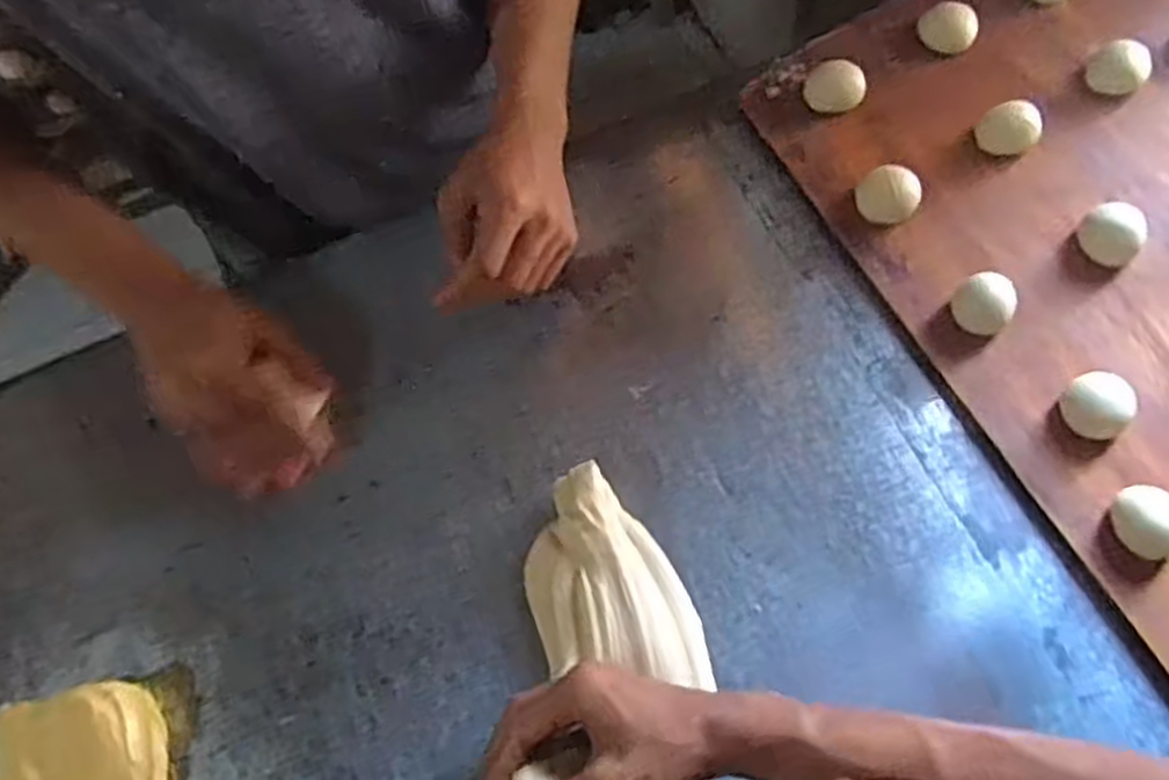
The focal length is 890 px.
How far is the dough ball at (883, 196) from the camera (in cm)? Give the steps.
Endpoints: (853, 196), (923, 196)
True size ≈ 4.9 cm
Apparent size = 923 - 853 = 70 px
Depth = focal length · true size / apparent size = 890 · 4.9 / 70 = 62.3 cm
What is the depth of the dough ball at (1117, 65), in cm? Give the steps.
Endpoints: (1082, 69), (1153, 69)
True size ≈ 5.2 cm
Apparent size = 1153 - 1082 = 71 px
Depth = focal length · true size / apparent size = 890 · 5.2 / 71 = 65.2 cm
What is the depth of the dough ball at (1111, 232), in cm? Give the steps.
Endpoints: (1073, 236), (1148, 236)
True size ≈ 5.1 cm
Apparent size = 1148 - 1073 = 75 px
Depth = focal length · true size / apparent size = 890 · 5.1 / 75 = 60.5 cm
